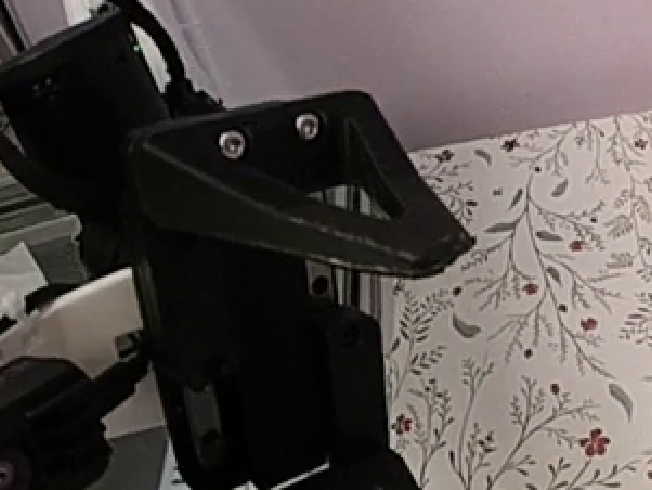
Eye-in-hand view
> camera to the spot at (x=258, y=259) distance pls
Roughly 20.7 cm.
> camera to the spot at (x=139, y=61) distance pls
Roughly 25.0 cm.
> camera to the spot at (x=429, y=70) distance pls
Roughly 71.4 cm.
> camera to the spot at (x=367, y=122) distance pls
Roughly 18.4 cm.
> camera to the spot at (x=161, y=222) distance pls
Roughly 17.1 cm.
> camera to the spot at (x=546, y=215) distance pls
Roughly 59.2 cm.
